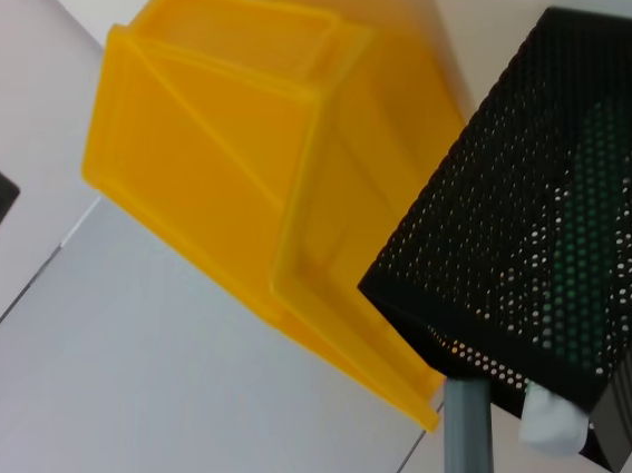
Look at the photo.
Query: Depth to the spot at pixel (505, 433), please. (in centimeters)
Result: 40.6cm
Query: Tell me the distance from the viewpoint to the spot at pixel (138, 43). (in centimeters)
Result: 30.2cm
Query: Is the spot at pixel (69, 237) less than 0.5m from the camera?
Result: No
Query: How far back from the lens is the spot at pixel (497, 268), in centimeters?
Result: 18.2cm
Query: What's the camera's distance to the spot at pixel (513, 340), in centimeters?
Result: 17.0cm
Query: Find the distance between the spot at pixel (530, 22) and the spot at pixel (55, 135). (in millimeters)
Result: 494mm
